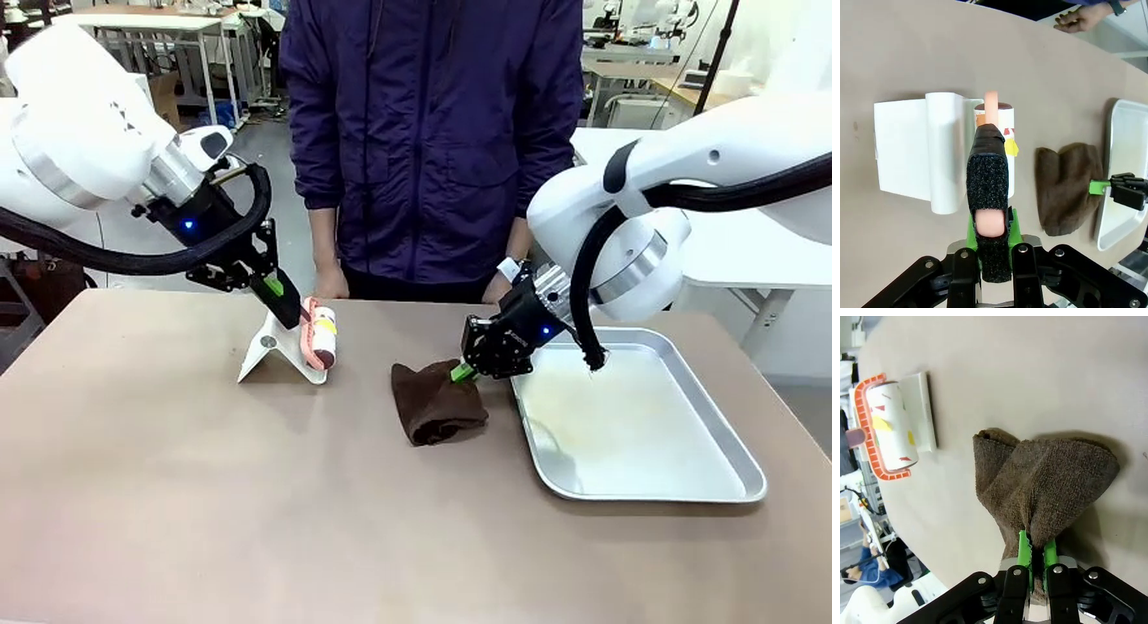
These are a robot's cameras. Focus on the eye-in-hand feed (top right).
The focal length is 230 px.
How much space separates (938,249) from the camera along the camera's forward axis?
308 mm

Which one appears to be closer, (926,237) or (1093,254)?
(926,237)

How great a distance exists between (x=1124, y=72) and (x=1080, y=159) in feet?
1.003

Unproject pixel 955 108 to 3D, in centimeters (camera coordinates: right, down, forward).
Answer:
(-3.3, -3.9, 19.6)

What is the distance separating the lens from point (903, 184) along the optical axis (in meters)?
0.233

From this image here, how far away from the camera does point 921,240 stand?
29.3 cm

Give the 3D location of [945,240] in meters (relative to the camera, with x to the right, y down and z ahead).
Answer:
(-0.070, 0.124, 0.312)

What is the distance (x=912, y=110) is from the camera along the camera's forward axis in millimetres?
214

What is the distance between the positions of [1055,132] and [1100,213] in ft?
0.828

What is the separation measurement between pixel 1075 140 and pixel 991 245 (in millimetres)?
359

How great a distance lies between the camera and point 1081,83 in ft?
1.361

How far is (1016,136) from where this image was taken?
349 millimetres

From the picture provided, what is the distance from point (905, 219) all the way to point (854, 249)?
8.3 centimetres

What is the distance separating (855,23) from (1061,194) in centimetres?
39.9

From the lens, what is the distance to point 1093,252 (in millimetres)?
549

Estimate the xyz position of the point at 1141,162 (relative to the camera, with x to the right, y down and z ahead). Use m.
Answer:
(0.460, 0.021, 0.618)

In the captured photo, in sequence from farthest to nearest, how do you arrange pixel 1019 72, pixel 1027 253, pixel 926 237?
1. pixel 1019 72
2. pixel 926 237
3. pixel 1027 253

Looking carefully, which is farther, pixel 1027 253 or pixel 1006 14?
pixel 1006 14

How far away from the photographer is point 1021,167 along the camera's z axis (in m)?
0.362

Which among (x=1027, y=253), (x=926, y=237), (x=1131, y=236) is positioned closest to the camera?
(x=1027, y=253)

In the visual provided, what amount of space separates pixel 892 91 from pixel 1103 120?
424 millimetres

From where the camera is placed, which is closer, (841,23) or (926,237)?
(841,23)

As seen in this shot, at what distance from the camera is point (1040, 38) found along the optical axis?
348mm
